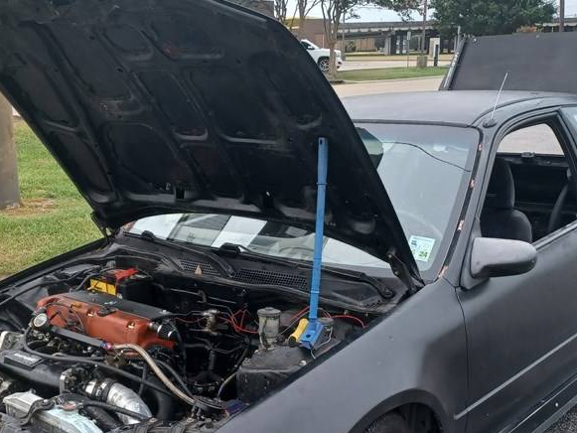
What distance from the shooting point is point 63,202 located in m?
9.46

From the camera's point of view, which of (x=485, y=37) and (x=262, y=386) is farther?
(x=485, y=37)

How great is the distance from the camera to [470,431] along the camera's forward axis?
3009 millimetres

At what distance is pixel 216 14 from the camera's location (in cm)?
252

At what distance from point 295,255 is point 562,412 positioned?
142 cm

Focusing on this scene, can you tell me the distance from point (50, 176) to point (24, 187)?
911mm

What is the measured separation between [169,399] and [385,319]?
2.55ft

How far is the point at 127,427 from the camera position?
2.39 metres

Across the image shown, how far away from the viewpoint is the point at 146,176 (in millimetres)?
3794

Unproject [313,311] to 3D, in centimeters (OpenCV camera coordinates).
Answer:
(8, 33, 283)

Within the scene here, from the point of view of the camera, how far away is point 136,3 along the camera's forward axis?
8.72 feet

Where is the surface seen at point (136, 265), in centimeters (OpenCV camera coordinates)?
(-68, 22, 366)

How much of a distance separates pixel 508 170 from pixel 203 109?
5.34 ft

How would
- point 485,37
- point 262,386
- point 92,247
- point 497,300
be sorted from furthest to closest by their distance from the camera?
point 485,37 → point 92,247 → point 497,300 → point 262,386

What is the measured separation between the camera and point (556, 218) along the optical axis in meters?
4.48

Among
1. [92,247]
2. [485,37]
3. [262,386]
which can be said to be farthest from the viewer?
[485,37]

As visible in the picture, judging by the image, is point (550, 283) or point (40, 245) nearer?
point (550, 283)

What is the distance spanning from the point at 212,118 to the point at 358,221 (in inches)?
26.7

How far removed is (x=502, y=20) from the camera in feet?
161

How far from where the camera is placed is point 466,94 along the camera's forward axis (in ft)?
13.8

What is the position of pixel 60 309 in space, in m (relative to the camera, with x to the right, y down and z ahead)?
(-0.92, 0.37, 3.25)

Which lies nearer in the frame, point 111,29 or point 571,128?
point 111,29

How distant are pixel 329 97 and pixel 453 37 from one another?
188 feet
